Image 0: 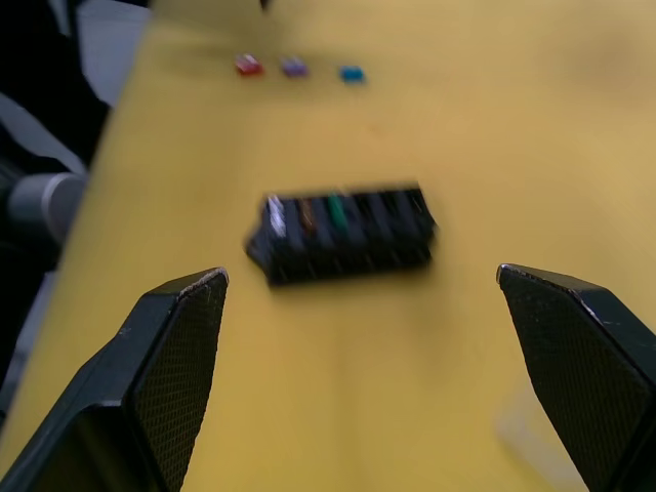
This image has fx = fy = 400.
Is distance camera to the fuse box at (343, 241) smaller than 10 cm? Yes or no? no
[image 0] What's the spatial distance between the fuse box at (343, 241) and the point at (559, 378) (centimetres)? about 13.3 cm
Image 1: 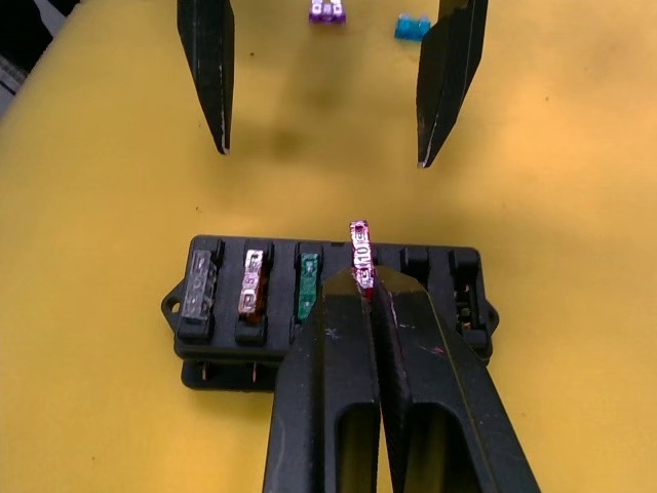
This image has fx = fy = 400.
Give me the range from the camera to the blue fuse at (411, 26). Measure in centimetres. about 19.8 cm
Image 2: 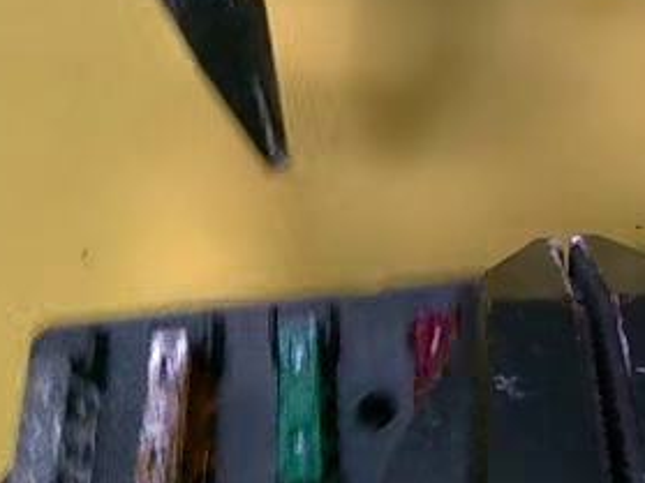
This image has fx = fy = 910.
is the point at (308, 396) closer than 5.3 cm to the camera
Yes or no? no
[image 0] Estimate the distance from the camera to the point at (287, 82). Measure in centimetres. about 30.5 cm
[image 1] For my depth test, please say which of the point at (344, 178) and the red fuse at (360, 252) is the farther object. the point at (344, 178)
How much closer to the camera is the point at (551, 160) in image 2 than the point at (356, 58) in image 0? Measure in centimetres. 17.1 cm
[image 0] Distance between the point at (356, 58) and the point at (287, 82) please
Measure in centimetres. about 6.7 cm
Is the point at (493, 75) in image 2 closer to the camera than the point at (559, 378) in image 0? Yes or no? no
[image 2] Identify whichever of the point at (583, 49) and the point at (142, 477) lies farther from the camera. the point at (583, 49)
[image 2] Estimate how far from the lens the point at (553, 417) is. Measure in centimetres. about 6.3 cm
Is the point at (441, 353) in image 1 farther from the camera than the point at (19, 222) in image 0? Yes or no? no
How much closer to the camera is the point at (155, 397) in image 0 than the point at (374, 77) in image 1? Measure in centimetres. 13.0 cm
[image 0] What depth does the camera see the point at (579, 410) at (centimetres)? about 7.2 cm
